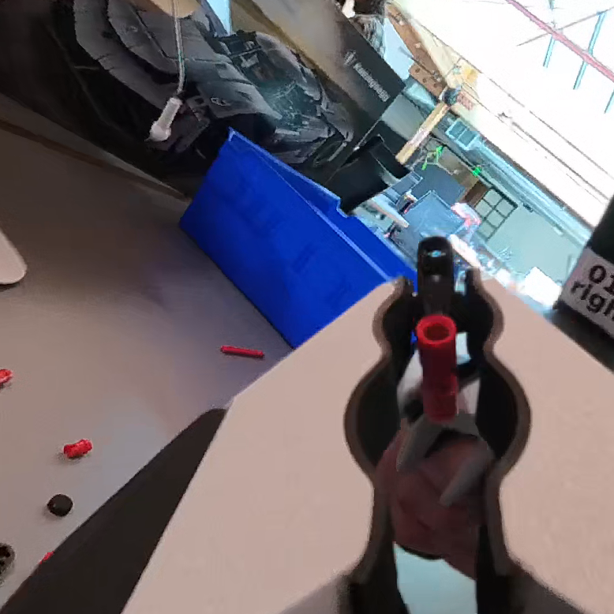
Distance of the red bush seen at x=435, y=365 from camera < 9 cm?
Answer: Nope.
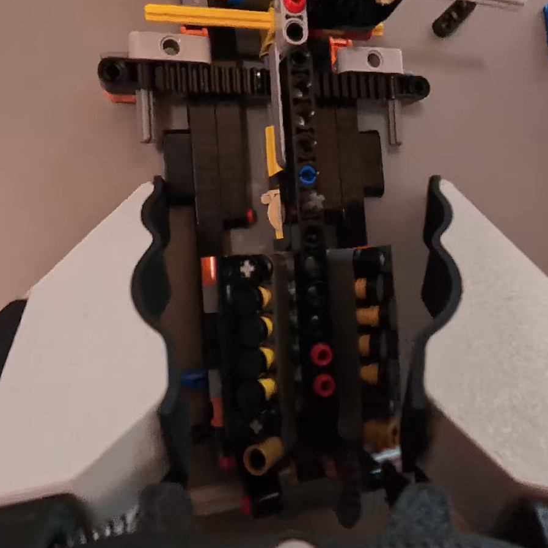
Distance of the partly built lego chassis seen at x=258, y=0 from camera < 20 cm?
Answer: Yep.
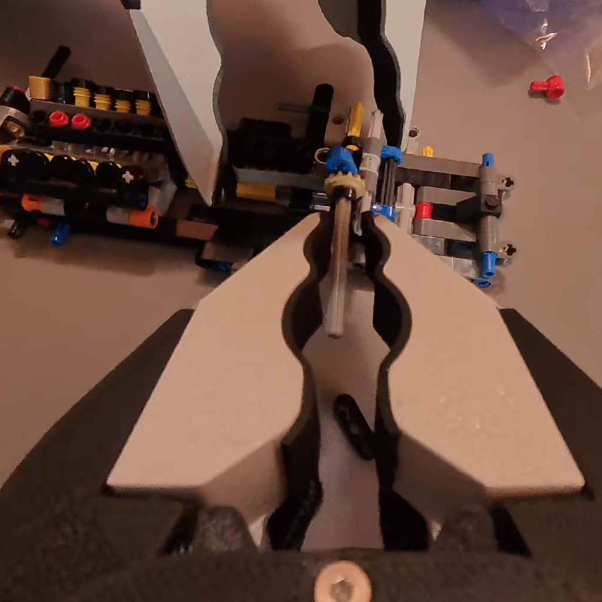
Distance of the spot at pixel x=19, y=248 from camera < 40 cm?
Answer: Yep.
